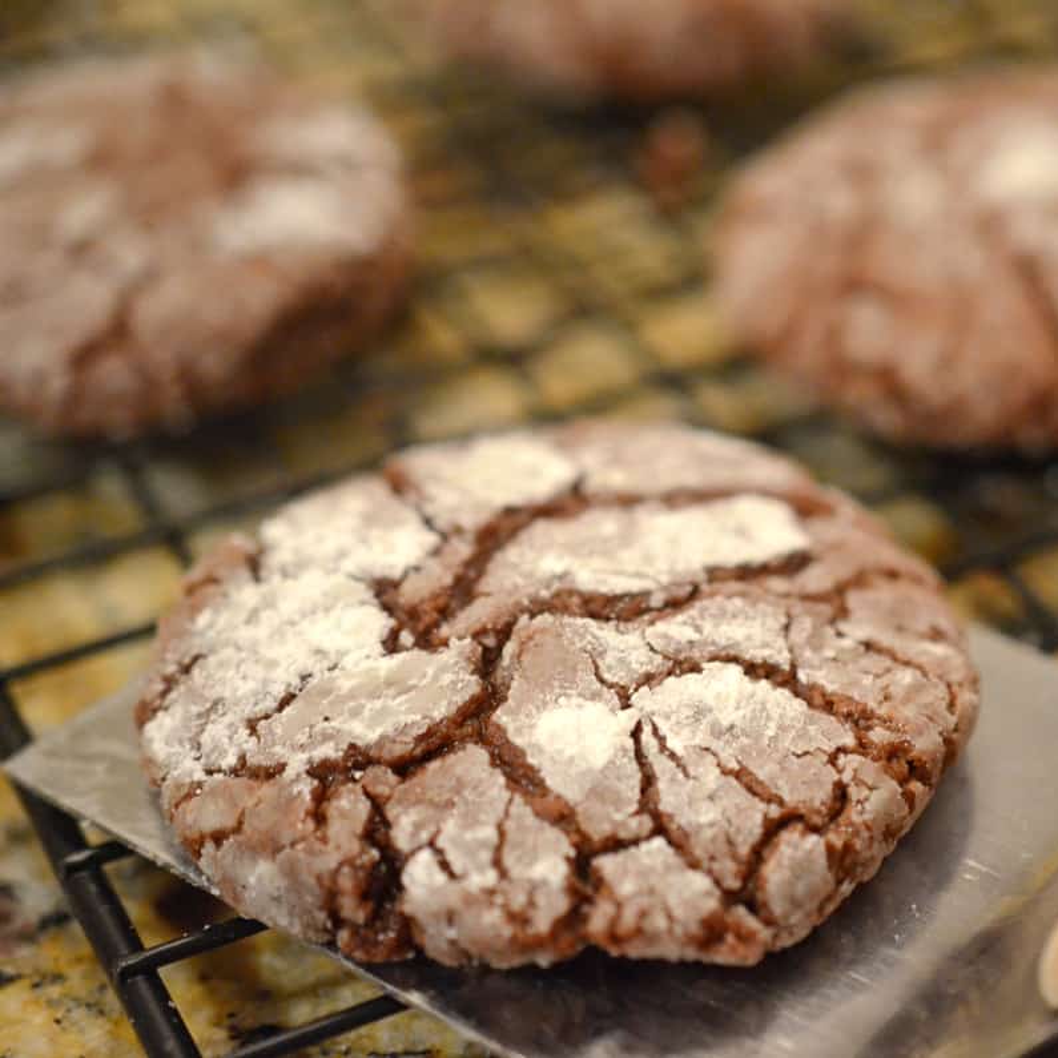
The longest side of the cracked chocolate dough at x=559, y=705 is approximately 6.3 centimeters.
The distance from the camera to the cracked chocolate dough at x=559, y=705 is 17.5 centimeters.
